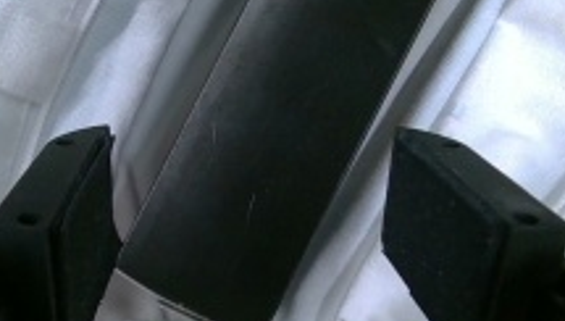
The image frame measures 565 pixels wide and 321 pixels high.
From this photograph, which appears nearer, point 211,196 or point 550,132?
point 211,196

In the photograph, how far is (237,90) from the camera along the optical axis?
0.545 ft

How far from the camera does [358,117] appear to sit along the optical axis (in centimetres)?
16.5

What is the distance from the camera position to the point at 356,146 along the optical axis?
0.540ft

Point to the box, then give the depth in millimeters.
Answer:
[314, 77], 166 millimeters

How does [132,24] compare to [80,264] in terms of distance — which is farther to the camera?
[132,24]

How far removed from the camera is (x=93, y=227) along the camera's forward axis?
0.304 feet

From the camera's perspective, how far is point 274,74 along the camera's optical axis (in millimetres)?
166

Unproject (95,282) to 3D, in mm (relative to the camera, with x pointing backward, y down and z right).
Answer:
(-94, 21, -32)

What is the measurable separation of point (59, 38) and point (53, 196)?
3.38 inches

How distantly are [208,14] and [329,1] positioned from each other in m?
0.072

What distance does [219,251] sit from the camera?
0.536ft

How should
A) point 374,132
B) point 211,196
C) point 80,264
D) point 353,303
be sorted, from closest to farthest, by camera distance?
point 80,264 < point 211,196 < point 353,303 < point 374,132

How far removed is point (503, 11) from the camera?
0.675 feet

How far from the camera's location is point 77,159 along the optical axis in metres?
0.093

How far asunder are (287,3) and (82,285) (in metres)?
0.109

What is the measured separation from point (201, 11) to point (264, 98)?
0.076m

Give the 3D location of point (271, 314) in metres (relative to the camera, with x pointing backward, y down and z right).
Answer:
(-0.162, 0.044, -0.003)
